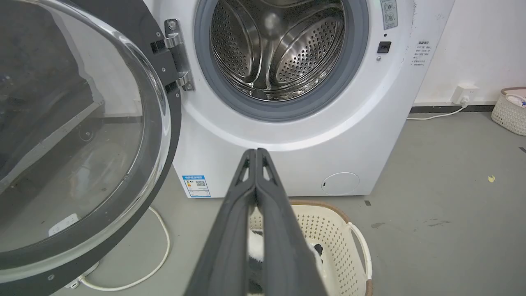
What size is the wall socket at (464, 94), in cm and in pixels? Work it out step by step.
Real size ≈ 10.2 cm
Edge pixels: (460, 104), (469, 84)
Size in pixels = sqrt((469 - 460)^2 + (104 - 84)^2) = 22 px
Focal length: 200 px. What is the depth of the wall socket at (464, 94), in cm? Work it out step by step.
Depth = focal length * real size / size in pixels = 200 * 10.2 / 22 = 92.7 cm
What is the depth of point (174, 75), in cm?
38.4
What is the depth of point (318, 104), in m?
0.469
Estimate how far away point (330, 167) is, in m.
0.572
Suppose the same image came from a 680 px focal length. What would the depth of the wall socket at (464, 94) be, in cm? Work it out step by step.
Depth = focal length * real size / size in pixels = 680 * 10.2 / 22 = 315.3 cm
